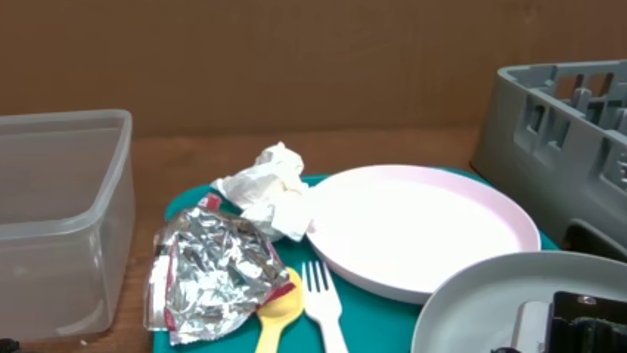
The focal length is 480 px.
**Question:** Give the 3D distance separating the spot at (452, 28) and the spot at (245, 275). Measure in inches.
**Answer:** 16.7 in

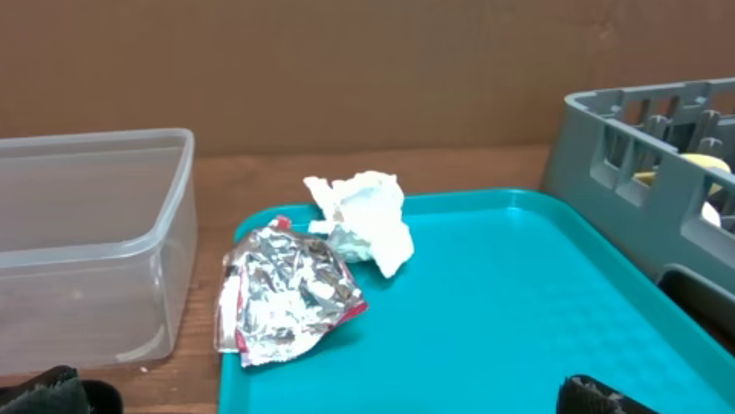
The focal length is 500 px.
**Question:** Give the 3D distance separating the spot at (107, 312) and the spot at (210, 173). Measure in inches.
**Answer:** 12.0 in

